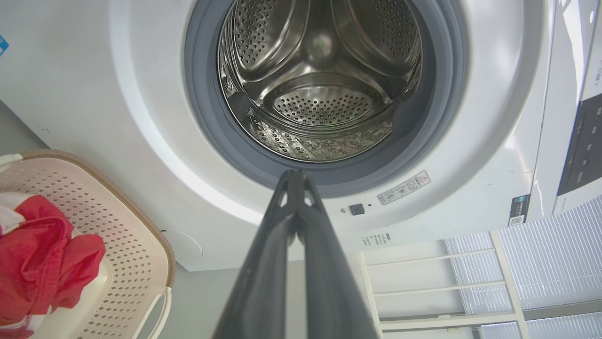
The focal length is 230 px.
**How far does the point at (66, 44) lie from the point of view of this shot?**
Depth: 27.6 cm.

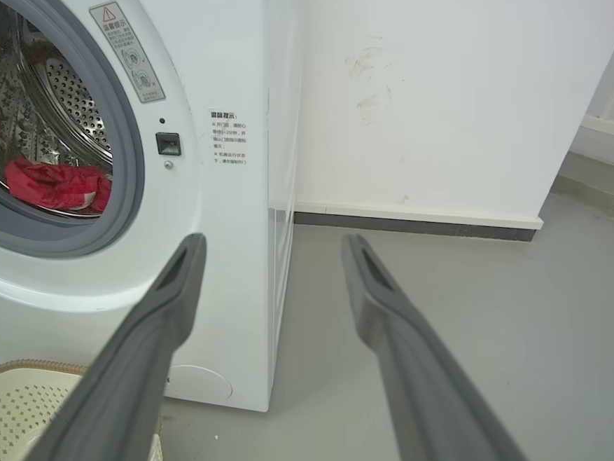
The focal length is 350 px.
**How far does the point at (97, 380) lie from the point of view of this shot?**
Depth: 6.1 cm.

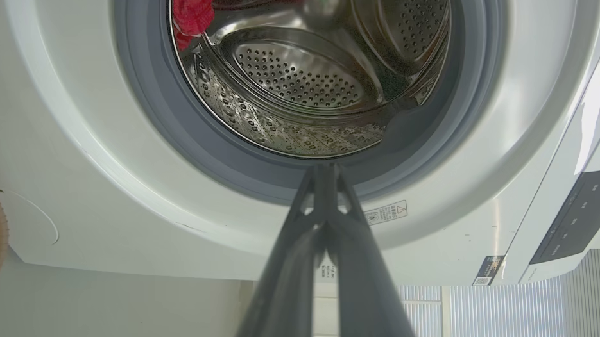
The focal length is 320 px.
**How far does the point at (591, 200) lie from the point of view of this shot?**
Depth: 32.5 cm.

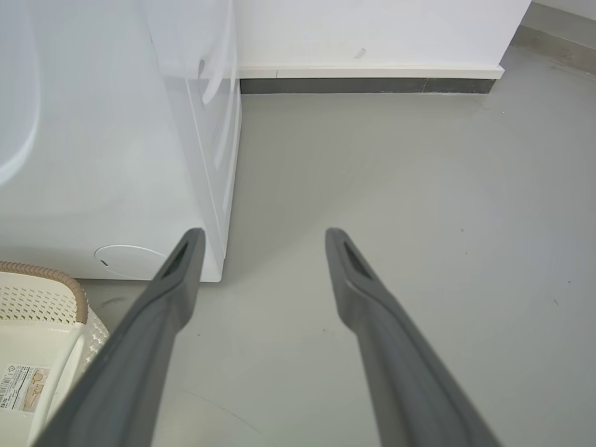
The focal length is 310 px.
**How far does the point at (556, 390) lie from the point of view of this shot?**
Depth: 45.8 cm.

